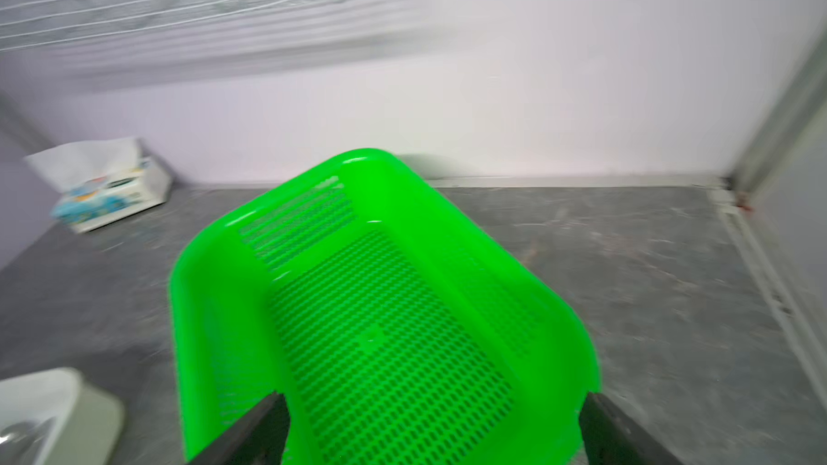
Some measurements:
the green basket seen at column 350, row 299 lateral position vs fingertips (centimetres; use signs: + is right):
-9.6
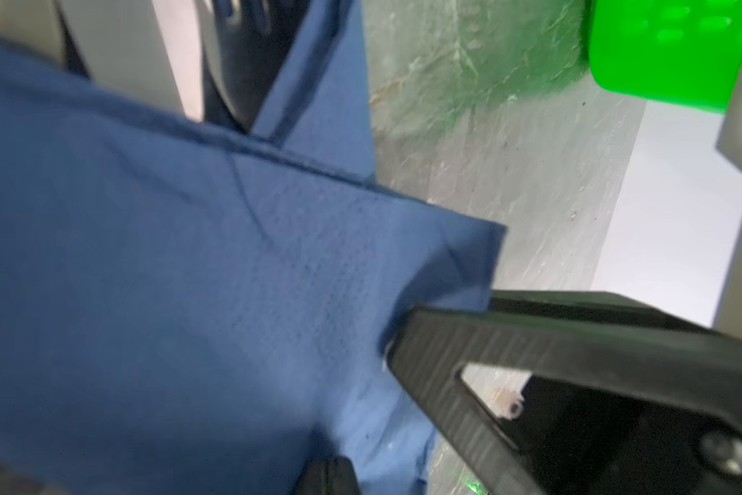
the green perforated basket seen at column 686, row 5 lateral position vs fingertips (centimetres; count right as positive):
13.5
